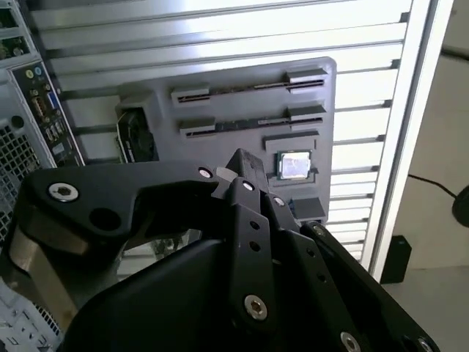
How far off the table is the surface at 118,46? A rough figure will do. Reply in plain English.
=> Relative to the table, the height of the surface at 118,46 is 0.00 m.
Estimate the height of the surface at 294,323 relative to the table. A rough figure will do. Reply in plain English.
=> Relative to the table, the height of the surface at 294,323 is 0.25 m.
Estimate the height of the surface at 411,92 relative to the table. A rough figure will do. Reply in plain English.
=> Relative to the table, the height of the surface at 411,92 is 0.00 m.
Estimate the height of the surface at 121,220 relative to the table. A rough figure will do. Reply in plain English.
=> The surface at 121,220 is 0.24 m above the table.
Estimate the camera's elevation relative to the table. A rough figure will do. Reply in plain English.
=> The camera is 0.30 m above the table.
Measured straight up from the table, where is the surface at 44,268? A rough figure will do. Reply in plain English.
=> The surface at 44,268 is 0.25 m above the table.
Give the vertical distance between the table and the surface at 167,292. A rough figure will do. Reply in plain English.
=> Relative to the table, the height of the surface at 167,292 is 0.25 m.
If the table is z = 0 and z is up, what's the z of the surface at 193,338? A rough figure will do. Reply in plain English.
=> Measured up from the table, the surface at 193,338 is at 0.26 m.
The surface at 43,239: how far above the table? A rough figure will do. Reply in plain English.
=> Relative to the table, the height of the surface at 43,239 is 0.25 m.
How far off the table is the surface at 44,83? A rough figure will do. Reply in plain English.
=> Relative to the table, the height of the surface at 44,83 is 0.02 m.
